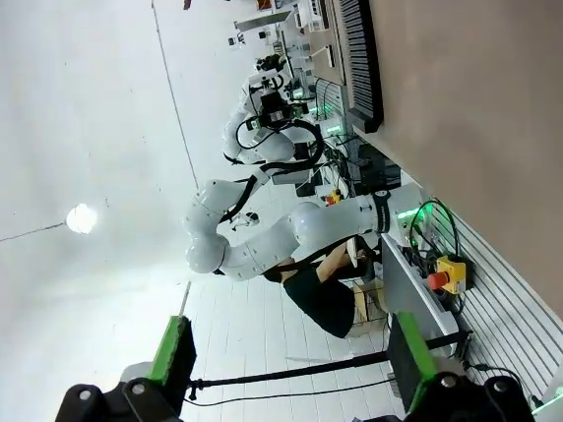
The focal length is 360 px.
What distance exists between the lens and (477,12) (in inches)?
12.68

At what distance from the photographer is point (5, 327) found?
4085mm

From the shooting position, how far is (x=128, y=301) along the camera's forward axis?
171.93 inches

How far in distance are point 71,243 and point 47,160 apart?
1.588 metres

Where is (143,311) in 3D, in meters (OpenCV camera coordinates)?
(-1.759, 1.266, 4.135)

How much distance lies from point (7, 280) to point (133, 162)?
2.972 metres

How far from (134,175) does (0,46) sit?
3.424 m

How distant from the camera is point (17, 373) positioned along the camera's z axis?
3.239 metres

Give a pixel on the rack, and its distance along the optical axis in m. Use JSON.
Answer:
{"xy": [359, 48], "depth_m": 0.764}

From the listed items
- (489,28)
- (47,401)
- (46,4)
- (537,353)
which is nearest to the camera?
(489,28)

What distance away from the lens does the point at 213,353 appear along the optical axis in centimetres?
337.4

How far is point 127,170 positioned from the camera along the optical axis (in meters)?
5.382

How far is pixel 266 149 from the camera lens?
1024mm

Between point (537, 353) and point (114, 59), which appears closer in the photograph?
point (537, 353)

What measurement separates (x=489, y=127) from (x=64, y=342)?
16.003 ft

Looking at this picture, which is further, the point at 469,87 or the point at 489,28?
the point at 469,87

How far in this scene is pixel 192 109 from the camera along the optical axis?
519.5cm

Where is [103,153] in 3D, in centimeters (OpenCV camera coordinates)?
(-287.6, -94.5, 519.8)
